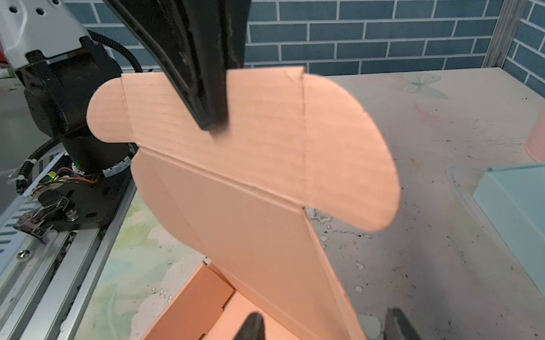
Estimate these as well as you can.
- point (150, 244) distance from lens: 35.9cm.
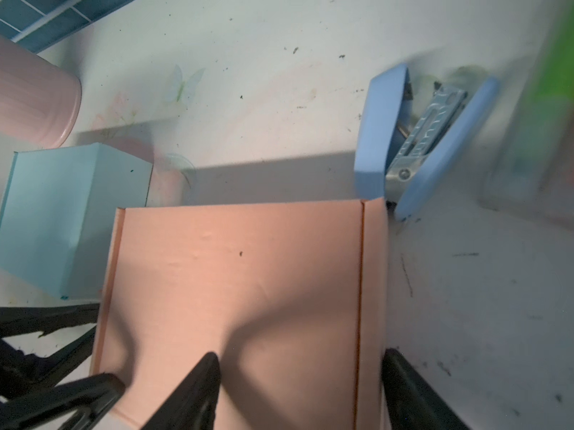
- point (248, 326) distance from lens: 9.6cm.
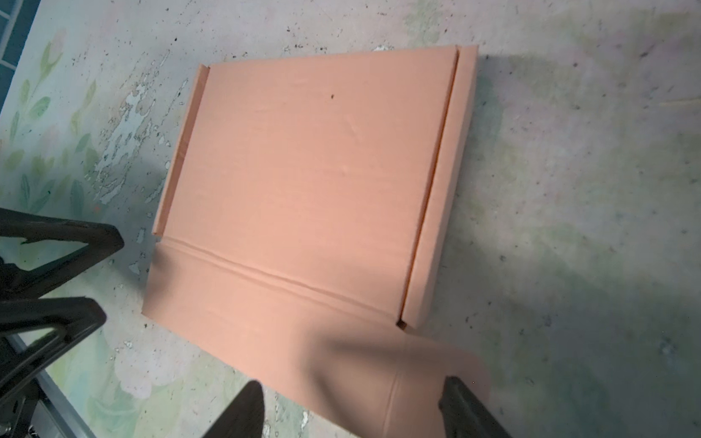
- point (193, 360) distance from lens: 19.0cm.
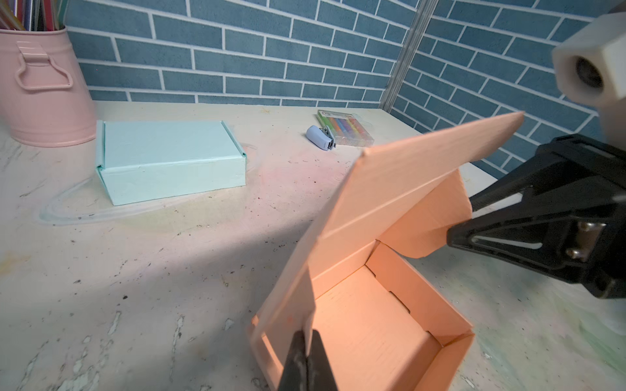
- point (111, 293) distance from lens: 18.3cm.
